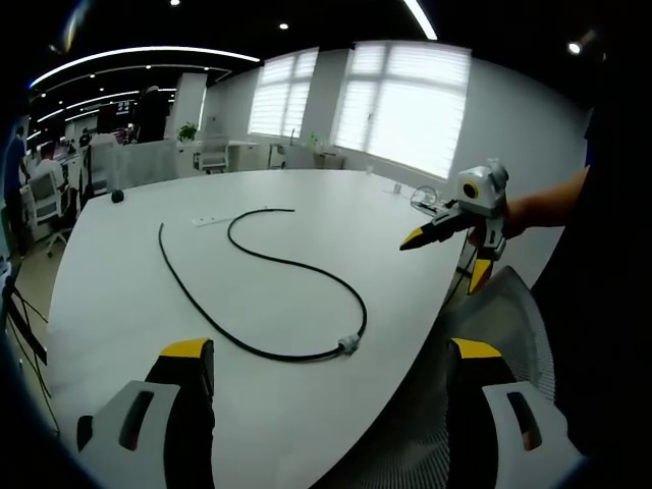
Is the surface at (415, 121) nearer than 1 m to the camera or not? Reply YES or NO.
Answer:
NO
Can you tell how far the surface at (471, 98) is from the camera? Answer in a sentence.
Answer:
The camera is 1.58 m from the surface at (471, 98).
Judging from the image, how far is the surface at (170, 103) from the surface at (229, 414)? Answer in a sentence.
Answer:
I'd say 7.76 m.
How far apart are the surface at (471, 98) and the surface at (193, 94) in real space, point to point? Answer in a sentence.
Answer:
It's about 6.88 m.
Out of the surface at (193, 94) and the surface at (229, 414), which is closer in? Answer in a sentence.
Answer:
The closer one is the surface at (229, 414).
